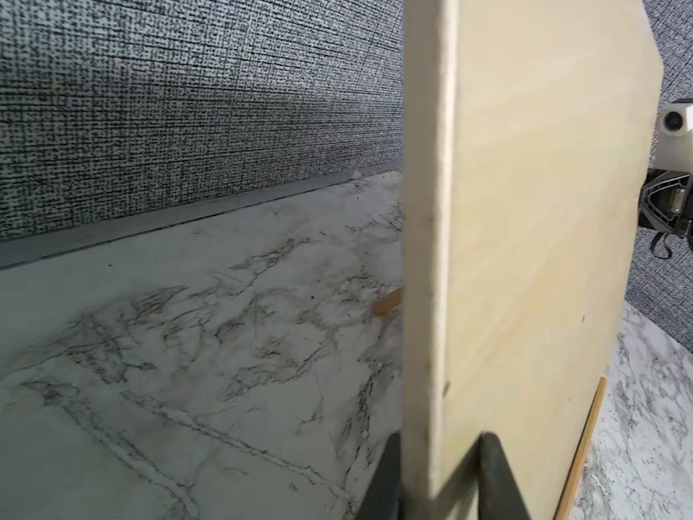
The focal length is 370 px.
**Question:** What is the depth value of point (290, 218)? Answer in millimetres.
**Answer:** Point (290, 218) sits about 455 millimetres away.

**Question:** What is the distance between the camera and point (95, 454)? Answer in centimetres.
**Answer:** 24.7 centimetres or so.

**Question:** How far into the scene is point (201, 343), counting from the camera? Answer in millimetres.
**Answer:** 312 millimetres.

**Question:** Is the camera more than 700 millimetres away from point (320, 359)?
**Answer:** No.

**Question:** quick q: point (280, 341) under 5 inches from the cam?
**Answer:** No.

